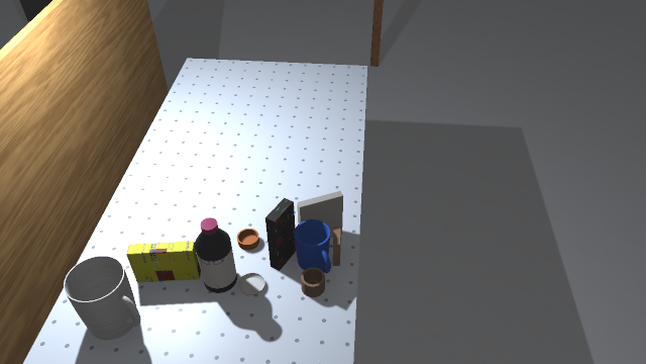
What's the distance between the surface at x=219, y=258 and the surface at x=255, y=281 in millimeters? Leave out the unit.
115
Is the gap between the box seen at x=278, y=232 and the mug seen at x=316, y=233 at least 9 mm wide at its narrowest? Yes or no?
No
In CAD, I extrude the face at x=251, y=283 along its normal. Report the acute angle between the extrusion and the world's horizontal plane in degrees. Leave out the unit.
89
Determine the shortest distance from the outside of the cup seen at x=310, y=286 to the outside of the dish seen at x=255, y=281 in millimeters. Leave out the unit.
71
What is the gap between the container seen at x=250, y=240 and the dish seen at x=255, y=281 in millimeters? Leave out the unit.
65
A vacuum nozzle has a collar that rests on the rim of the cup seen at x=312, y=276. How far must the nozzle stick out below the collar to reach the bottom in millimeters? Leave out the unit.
32
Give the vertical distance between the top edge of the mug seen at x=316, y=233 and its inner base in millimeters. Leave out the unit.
79
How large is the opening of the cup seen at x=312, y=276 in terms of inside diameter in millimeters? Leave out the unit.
36
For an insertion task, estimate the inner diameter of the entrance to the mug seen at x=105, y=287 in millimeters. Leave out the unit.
95
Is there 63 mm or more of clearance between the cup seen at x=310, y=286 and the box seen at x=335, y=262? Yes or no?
No
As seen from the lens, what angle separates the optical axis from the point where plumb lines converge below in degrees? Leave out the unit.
47
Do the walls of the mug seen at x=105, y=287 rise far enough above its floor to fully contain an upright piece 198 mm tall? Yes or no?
No
